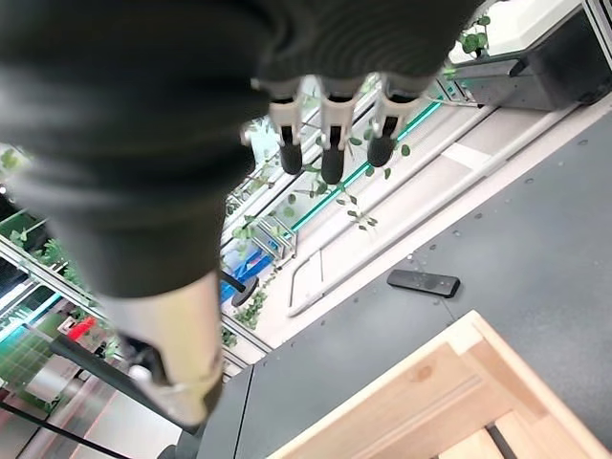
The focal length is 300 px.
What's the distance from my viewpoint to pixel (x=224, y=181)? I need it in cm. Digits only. 6.5
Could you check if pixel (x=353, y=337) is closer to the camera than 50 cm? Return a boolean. false
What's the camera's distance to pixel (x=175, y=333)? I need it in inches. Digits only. 3.1
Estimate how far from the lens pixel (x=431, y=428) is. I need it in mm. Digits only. 277
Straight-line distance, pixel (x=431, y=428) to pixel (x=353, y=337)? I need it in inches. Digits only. 14.4
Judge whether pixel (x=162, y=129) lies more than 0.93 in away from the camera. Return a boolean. true
